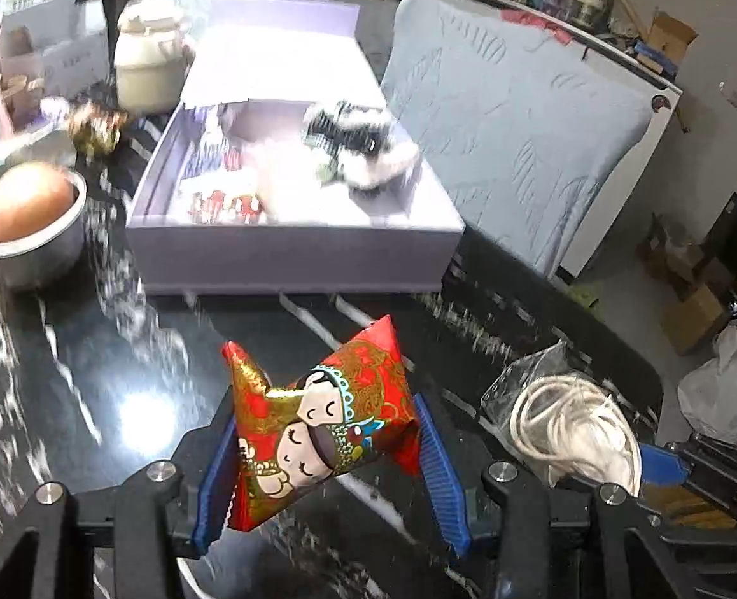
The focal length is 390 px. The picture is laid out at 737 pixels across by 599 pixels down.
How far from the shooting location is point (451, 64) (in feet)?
1.79

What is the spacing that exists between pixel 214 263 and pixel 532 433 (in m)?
0.21

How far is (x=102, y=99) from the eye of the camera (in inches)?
17.39

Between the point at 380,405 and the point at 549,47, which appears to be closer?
the point at 380,405

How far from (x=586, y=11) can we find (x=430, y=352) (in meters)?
1.71

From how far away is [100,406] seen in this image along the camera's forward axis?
176mm

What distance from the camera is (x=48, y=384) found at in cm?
17.2

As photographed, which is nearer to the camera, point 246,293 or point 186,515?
point 186,515

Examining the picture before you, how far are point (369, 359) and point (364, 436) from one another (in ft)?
0.07

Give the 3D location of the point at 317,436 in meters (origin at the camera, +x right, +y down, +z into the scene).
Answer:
(-0.012, 0.034, 0.092)

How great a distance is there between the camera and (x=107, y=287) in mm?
230

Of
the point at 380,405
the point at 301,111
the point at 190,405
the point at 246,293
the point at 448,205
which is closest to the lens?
the point at 380,405

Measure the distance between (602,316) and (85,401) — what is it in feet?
5.92

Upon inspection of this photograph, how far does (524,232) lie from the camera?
0.56 m

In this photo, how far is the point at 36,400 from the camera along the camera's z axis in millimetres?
163

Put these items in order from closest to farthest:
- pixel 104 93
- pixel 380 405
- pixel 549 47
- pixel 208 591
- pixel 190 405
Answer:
pixel 380 405 → pixel 208 591 → pixel 190 405 → pixel 104 93 → pixel 549 47

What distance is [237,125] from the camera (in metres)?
0.37

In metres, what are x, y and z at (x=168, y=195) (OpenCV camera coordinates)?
(-0.169, -0.090, 0.294)

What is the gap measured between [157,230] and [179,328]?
64 millimetres

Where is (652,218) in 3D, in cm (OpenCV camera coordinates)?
(181.2, -49.1, 195.0)

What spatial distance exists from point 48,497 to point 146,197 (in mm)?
229

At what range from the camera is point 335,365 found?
4.10 inches

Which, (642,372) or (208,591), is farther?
(642,372)
